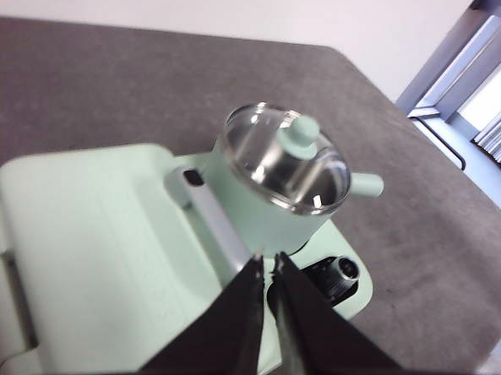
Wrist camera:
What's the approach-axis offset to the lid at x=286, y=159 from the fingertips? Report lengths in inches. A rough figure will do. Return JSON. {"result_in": 11}
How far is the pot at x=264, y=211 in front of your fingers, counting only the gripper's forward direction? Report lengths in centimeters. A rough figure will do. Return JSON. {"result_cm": 23}
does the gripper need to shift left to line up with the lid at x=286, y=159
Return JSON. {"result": false}
